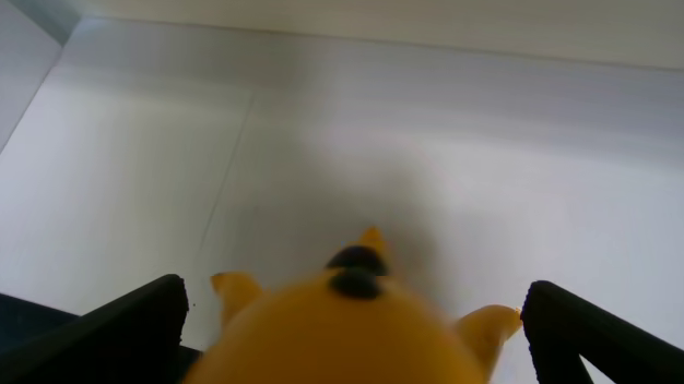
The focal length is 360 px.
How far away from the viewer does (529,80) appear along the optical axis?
20.1 cm

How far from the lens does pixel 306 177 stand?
19.5 centimetres

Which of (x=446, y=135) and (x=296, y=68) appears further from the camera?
(x=296, y=68)

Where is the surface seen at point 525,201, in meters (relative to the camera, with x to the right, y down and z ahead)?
(0.090, 0.005, 0.176)

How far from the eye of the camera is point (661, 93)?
189mm

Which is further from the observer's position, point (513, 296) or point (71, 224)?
point (71, 224)

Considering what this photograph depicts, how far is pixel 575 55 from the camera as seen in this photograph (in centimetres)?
20.0

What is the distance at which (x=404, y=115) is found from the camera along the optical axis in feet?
0.663

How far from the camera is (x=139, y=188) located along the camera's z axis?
0.669ft

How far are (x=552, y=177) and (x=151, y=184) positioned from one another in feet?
0.717

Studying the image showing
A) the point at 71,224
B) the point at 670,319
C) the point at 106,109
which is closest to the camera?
the point at 670,319

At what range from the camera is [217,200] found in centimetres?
19.6

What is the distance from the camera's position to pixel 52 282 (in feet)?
0.616

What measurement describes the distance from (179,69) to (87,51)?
8.0cm

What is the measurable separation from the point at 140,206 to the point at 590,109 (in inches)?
9.97

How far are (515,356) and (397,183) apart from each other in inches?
3.70

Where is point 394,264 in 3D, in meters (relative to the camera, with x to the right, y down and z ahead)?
(0.026, 0.035, 0.172)

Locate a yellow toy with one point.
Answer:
(352, 323)
